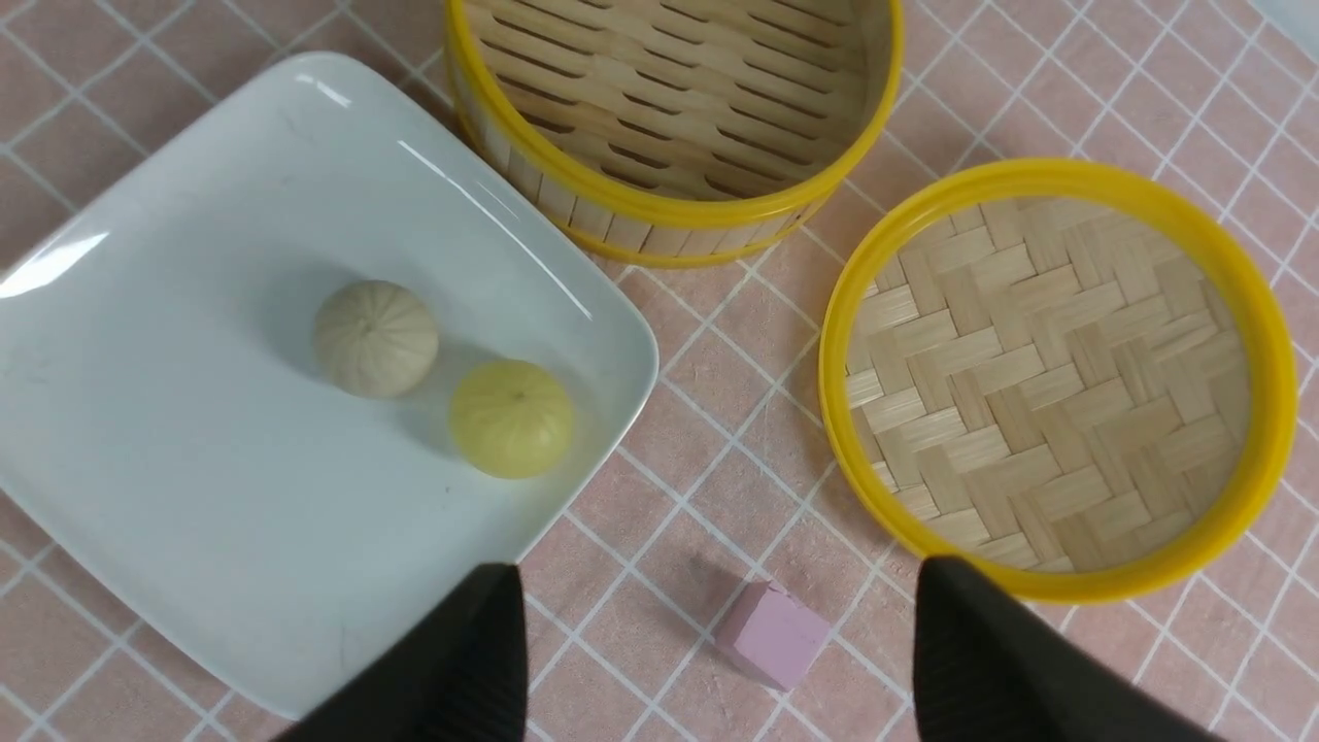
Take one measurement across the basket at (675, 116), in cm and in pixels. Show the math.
Actual size ≈ 20.0 cm
Opposite edges: (467, 133), (878, 133)
Apparent size = 878 − 467 = 411 px
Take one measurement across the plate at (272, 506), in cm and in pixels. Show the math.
Actual size ≈ 24.4 cm
Opposite edges: (106, 584), (493, 171)
Apparent size = √((493 − 106)² + (584 − 171)²) = 566 px
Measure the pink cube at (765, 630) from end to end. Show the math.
Actual size ≈ 4.3 cm
Opposite edges: (733, 609), (812, 662)
Apparent size = √((812 − 733)² + (662 − 609)²) = 95 px
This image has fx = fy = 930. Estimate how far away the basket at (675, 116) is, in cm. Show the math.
Distance = focal length × actual size ÷ apparent size = 930 × 20.0 ÷ 411 = 45.3 cm
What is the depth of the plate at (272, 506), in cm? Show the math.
Distance = focal length × actual size ÷ apparent size = 930 × 24.4 ÷ 566 = 40.1 cm
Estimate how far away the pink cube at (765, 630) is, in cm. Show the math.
Distance = focal length × actual size ÷ apparent size = 930 × 4.3 ÷ 95 = 42.1 cm
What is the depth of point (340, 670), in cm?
39.9
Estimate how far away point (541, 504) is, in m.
0.43
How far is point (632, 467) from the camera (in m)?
0.46
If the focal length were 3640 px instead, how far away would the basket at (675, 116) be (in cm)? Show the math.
Distance = focal length × actual size ÷ apparent size = 3640 × 20.0 ÷ 411 = 177.1 cm
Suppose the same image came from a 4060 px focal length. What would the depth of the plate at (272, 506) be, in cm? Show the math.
Distance = focal length × actual size ÷ apparent size = 4060 × 24.4 ÷ 566 = 175.0 cm
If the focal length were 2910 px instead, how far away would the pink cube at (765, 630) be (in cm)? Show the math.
Distance = focal length × actual size ÷ apparent size = 2910 × 4.3 ÷ 95 = 131.7 cm
